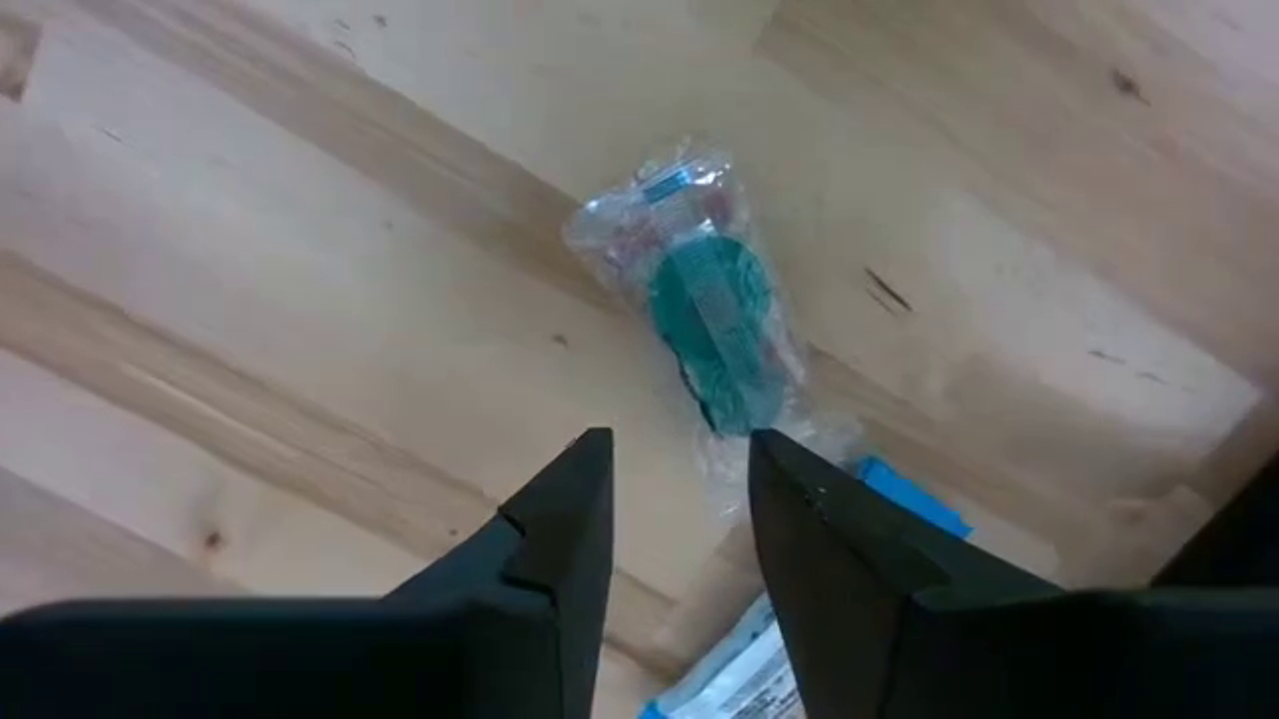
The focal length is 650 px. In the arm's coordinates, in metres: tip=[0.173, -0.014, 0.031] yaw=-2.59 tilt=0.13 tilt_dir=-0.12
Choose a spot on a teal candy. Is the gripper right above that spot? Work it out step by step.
Teal candy: pixel (708, 288)
Spot straight below the gripper: (700, 402)
Offset right in the picture ≈ 0.001 m
Offset up in the picture ≈ 0.024 m
Picture right, in the arm's axes = (cos(yaw), sin(yaw)) = (cos(-2.59), sin(-2.59)) = (-0.852, -0.524)
Picture up, in the arm's axes = (-sin(yaw), cos(yaw)) = (0.524, -0.852)
Move = offset right × picture right + offset up × picture up = 0.001 × (-0.852, -0.524) + 0.024 × (0.524, -0.852) = (0.012, -0.021) m
Target = tip + move = (0.173, -0.014) + (0.012, -0.021) = (0.185, -0.035) m
Distance to move = √(0.012² + (-0.021)²) = 0.024 m
Lined up (within 0.02 m)? 0.024 ≥ 0.02, so no
